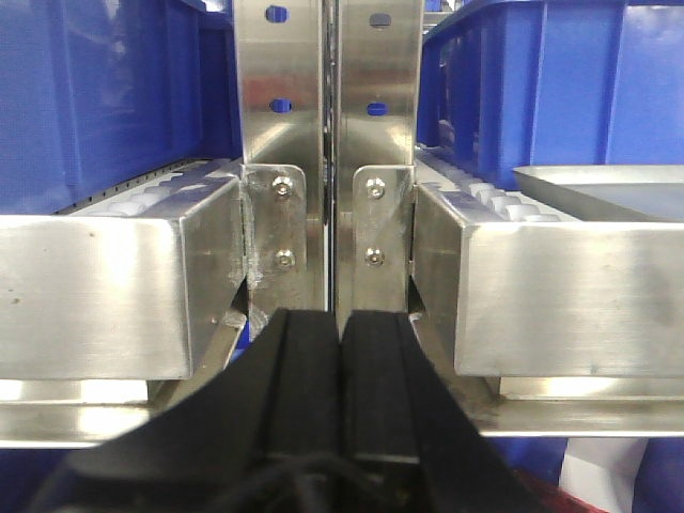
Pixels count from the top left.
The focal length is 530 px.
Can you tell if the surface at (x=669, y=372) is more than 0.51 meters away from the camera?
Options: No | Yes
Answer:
No
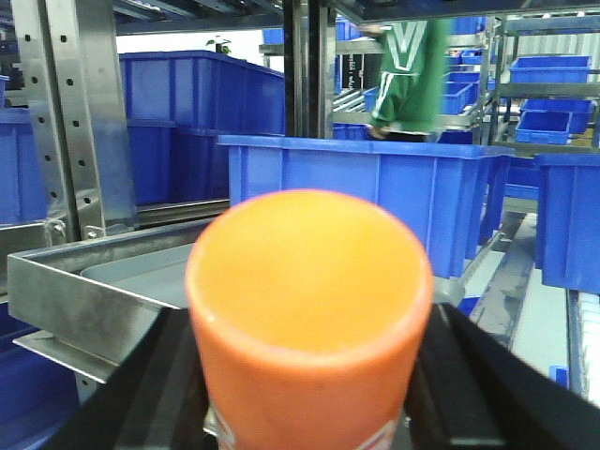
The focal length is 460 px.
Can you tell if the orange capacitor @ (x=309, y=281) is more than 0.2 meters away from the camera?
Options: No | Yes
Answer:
No
